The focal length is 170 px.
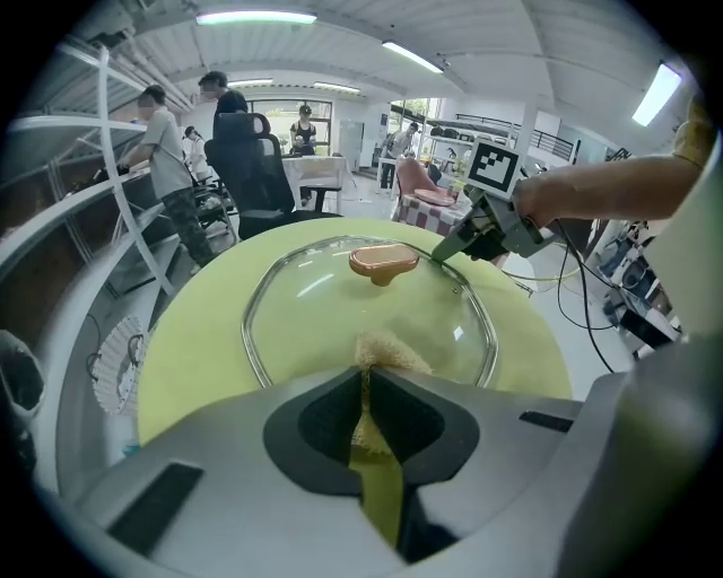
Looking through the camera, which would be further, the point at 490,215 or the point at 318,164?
the point at 318,164

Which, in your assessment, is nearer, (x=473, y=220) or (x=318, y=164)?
(x=473, y=220)

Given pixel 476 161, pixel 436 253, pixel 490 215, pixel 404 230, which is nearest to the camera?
pixel 476 161

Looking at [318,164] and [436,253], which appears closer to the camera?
[436,253]

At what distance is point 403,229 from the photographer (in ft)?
1.269

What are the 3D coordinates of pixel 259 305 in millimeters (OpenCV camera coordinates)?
(-125, 26, 187)

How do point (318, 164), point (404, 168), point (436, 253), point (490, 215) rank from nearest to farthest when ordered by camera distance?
point (490, 215)
point (436, 253)
point (404, 168)
point (318, 164)

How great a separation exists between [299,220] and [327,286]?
0.980 m

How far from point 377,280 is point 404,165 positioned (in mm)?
1465

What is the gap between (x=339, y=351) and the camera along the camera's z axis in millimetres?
160

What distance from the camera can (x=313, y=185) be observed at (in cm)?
105.2

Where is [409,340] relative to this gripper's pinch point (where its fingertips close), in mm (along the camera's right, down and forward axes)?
(44, 8, 67)

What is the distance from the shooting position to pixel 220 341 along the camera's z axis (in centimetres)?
14.5

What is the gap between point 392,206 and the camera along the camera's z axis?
308.8 centimetres

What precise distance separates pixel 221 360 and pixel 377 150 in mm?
6086

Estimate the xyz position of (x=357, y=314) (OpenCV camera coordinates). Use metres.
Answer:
(-0.006, 0.035, 0.196)

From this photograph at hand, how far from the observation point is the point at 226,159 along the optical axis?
634mm

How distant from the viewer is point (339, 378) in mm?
86

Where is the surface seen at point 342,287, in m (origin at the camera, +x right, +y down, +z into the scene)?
(-0.026, 0.004, 0.227)

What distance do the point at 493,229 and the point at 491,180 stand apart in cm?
7.1

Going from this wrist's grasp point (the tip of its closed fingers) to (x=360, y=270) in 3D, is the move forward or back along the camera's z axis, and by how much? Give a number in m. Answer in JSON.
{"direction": "forward", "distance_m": 0.042}

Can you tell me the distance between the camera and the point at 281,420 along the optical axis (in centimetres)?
4.7

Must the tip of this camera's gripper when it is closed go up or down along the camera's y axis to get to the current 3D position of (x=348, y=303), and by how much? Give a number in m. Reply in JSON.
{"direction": "up", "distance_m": 0.030}

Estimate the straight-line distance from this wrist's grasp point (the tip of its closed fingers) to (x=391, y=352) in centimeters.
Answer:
1.4

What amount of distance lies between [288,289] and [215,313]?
0.098m

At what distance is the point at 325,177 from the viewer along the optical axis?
1600 mm

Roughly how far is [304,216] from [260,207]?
296 millimetres
